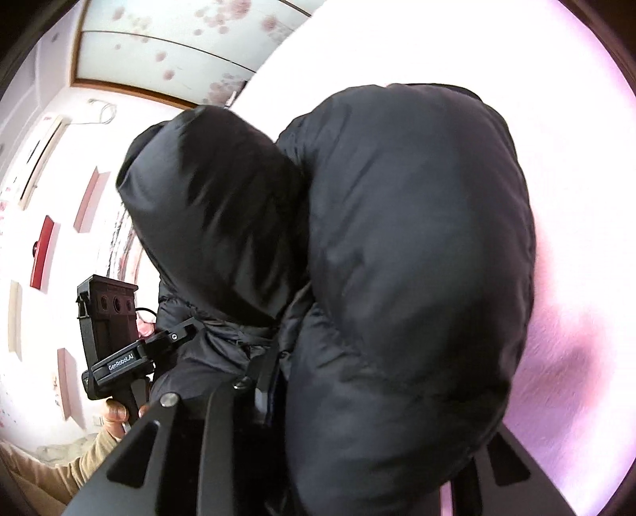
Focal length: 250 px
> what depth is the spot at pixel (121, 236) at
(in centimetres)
approx. 79.1 cm
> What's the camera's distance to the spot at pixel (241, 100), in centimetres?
approx. 91.3 cm
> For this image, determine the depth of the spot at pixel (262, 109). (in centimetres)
approx. 55.2 cm
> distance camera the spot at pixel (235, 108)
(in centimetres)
approx. 97.3 cm
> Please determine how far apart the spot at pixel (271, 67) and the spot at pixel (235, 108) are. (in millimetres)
approx. 386 mm
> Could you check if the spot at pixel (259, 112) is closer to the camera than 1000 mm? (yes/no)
yes
